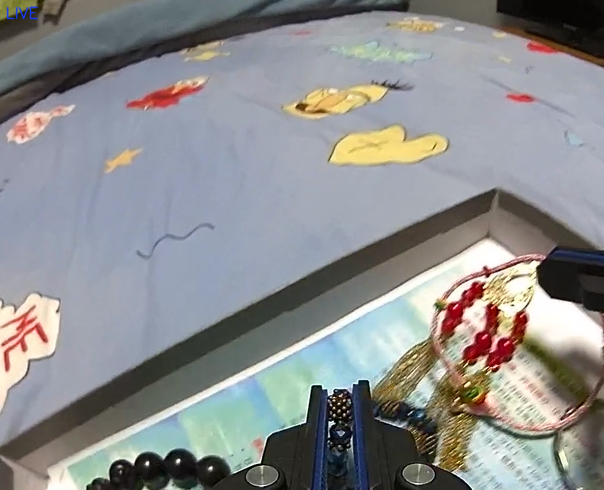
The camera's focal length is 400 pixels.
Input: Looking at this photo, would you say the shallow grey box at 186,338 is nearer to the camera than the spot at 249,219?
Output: Yes.
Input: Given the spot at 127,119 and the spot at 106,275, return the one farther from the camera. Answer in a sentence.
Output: The spot at 127,119 is more distant.
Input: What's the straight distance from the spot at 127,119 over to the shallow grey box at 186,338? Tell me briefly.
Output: Approximately 45.2 centimetres.
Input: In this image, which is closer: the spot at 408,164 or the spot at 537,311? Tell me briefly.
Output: the spot at 537,311
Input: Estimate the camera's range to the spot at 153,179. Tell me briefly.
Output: Roughly 34.6 centimetres.
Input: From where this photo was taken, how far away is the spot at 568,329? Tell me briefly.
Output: 16.3 centimetres or so.
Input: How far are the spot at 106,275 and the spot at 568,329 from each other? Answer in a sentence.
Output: My estimate is 27.8 centimetres.
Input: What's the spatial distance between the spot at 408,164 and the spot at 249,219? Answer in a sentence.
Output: It's about 13.0 centimetres.
